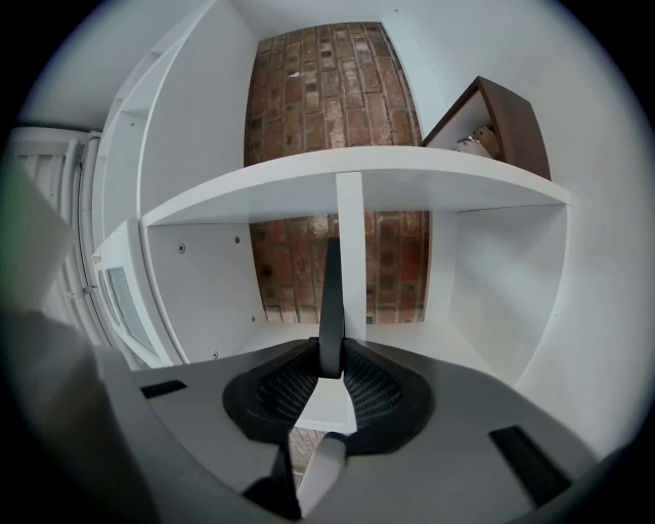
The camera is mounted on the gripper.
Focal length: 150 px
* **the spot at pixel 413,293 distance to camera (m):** 0.405
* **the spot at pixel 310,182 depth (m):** 0.098
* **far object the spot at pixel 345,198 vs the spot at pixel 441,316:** spot at pixel 441,316
